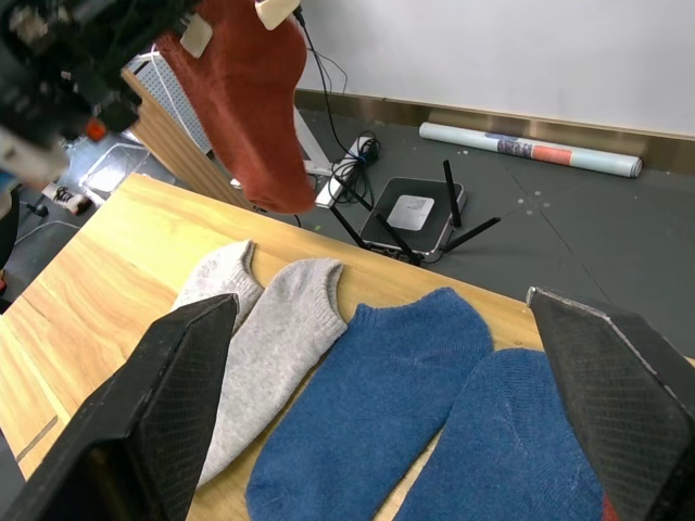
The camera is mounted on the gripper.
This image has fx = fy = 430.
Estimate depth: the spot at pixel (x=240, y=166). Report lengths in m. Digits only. 0.295
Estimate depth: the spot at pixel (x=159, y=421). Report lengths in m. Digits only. 0.064
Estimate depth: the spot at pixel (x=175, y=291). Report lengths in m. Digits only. 0.416
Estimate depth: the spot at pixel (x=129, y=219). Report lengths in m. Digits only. 0.533
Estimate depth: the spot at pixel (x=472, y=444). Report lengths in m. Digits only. 0.234
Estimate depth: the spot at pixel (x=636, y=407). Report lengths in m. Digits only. 0.066
